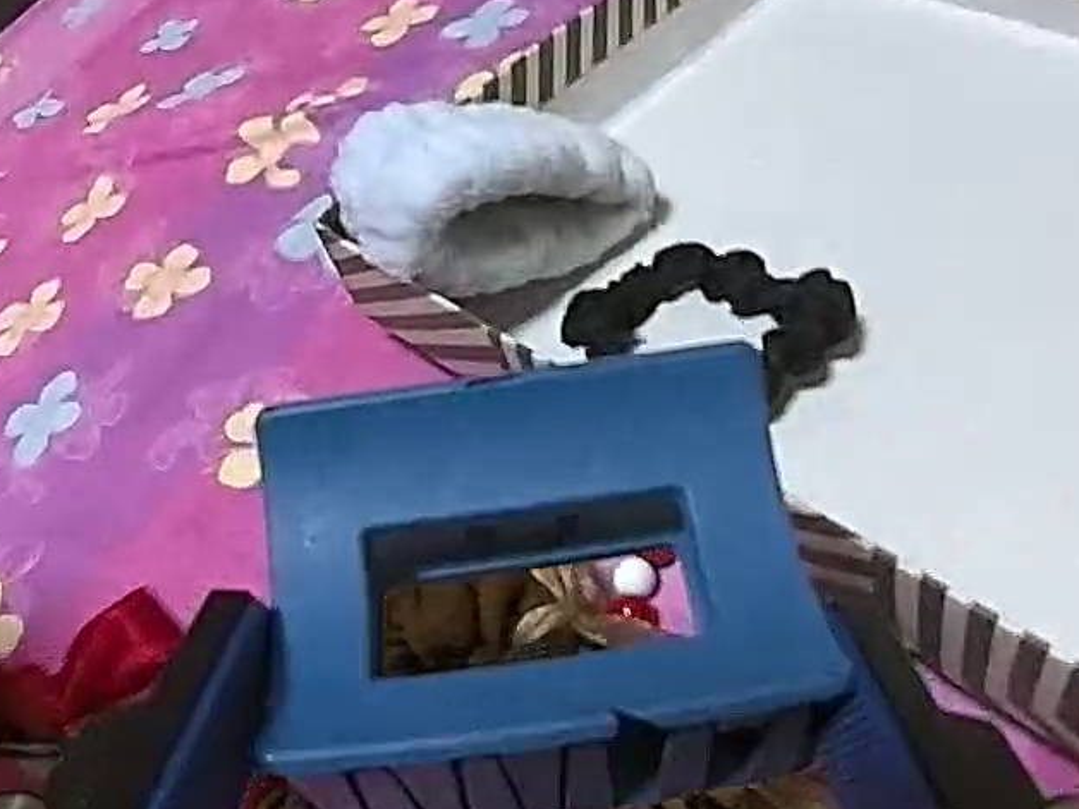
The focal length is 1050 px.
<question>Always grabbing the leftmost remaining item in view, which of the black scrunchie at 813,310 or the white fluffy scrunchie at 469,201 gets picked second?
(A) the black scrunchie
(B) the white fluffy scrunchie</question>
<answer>A</answer>
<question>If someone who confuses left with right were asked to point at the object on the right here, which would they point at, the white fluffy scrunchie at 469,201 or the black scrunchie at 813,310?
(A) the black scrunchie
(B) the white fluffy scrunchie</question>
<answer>B</answer>
